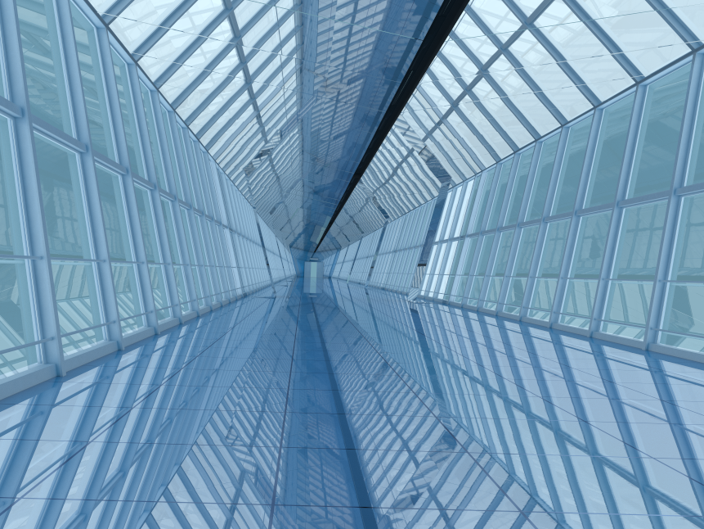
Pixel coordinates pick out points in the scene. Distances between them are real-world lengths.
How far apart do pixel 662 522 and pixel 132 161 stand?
2343cm

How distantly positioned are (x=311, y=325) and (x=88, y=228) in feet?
140

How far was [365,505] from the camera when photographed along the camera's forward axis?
3256mm

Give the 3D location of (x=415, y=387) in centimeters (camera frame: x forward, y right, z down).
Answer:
(642, 53, 97)

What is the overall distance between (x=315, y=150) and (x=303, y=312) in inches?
151

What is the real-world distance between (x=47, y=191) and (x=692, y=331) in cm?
2817

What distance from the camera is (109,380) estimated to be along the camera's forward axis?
6.14 metres

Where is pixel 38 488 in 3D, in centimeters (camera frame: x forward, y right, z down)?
(327, -132, 89)

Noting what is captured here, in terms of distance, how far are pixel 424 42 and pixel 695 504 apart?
608cm

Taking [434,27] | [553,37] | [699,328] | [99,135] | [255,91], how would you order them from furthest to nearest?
1. [699,328]
2. [99,135]
3. [255,91]
4. [553,37]
5. [434,27]

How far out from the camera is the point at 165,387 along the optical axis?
19.4ft

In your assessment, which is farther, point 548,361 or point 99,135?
point 99,135

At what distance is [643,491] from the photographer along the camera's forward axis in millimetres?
3641

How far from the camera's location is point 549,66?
1019 centimetres

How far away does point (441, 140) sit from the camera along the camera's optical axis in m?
15.9

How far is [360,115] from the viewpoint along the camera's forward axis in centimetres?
1244

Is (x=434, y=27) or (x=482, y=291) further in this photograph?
(x=482, y=291)

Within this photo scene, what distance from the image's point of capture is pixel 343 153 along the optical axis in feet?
55.4

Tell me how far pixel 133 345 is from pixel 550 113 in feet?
32.3

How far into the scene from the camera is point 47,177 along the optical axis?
26469mm

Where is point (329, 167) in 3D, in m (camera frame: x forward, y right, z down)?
(19.69, -0.63, -2.65)

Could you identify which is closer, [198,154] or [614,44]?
[614,44]

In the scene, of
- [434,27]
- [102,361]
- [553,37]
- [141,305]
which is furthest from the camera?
[141,305]
